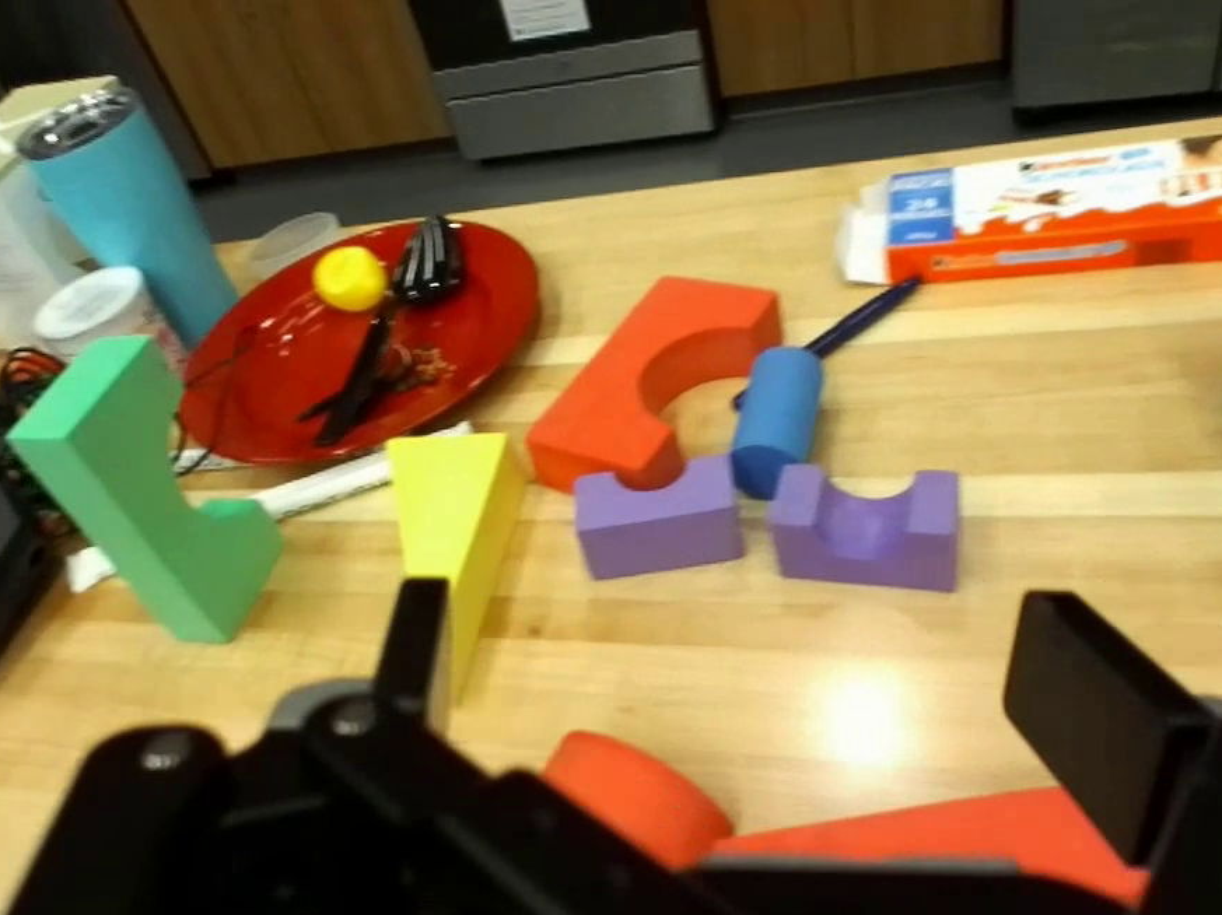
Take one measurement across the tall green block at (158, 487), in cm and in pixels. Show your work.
Physical span: about 15.5 cm
Endpoints: (64, 374), (255, 603)
Span in pixels = sqrt((255 - 64)^2 + (603 - 374)^2) = 298 px
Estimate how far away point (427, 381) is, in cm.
66.9
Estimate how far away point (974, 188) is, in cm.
60.2
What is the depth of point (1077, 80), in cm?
251.1
